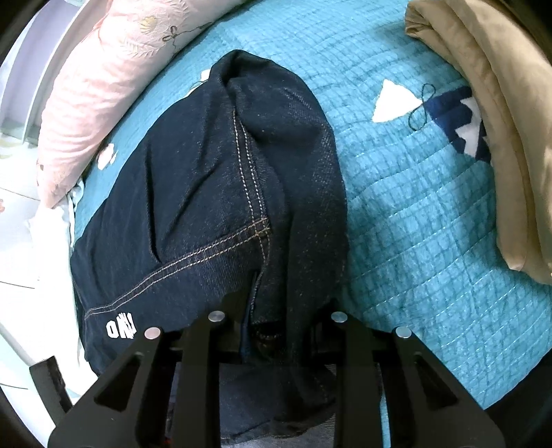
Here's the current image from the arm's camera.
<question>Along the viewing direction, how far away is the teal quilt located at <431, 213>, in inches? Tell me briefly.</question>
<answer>3.7in from the camera.</answer>
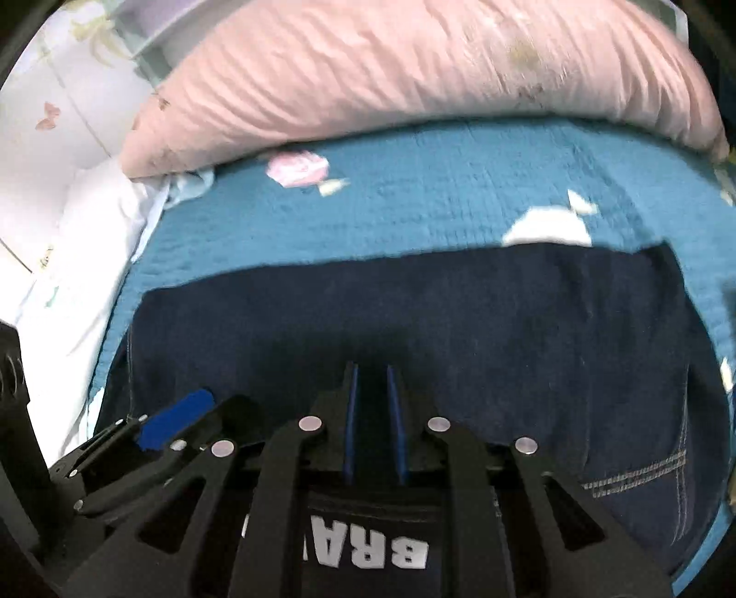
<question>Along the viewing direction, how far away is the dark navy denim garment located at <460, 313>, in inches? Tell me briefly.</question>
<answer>6.1in from the camera.</answer>
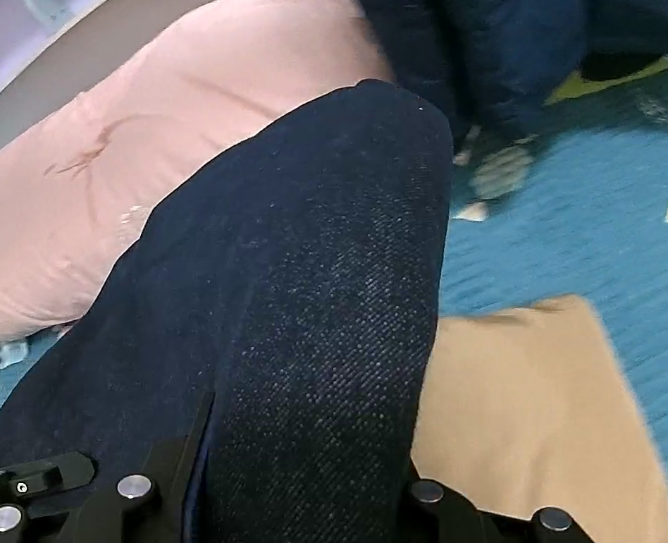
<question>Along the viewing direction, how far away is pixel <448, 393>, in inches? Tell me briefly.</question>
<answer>12.0in from the camera.</answer>
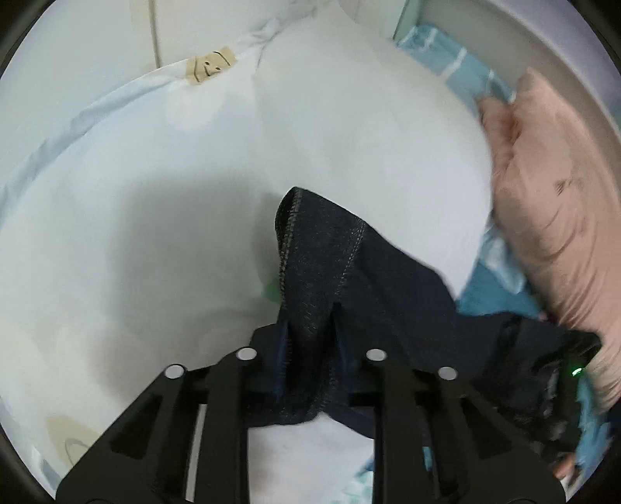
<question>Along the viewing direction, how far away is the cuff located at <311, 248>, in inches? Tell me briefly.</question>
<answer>4.5in from the camera.</answer>
